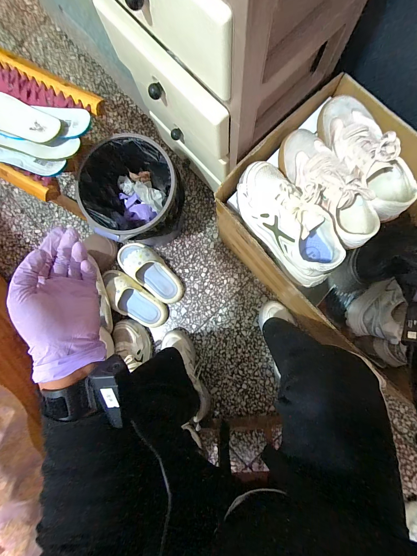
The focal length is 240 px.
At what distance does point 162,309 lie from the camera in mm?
756

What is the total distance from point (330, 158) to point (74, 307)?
0.476 meters

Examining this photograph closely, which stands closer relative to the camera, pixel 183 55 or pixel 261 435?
pixel 183 55

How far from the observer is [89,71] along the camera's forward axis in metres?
0.867

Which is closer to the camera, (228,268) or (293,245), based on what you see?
(293,245)

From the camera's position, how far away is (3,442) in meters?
0.443

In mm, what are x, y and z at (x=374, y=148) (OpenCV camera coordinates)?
(284, -221, 406)

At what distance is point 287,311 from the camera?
691 millimetres

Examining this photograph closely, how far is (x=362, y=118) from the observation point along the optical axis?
436 millimetres

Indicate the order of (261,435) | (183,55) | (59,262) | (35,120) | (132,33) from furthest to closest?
(261,435), (35,120), (132,33), (183,55), (59,262)

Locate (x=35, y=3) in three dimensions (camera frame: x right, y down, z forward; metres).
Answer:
(-0.676, -1.073, 0.929)

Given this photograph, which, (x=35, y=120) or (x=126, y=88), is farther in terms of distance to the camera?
(x=126, y=88)

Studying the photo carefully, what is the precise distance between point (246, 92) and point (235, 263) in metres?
0.491

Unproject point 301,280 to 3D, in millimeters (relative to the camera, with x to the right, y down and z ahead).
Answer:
(182, 5, 466)

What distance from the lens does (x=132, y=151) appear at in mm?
608

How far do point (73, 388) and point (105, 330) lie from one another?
449 mm

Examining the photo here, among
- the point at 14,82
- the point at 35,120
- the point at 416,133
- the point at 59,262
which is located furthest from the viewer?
the point at 14,82

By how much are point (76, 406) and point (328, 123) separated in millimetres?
592

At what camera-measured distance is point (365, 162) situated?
0.407 m

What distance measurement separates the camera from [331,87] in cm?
46.8

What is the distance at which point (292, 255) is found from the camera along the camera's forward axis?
1.340 ft

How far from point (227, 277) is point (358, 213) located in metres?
0.398

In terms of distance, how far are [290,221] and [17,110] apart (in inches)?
23.61
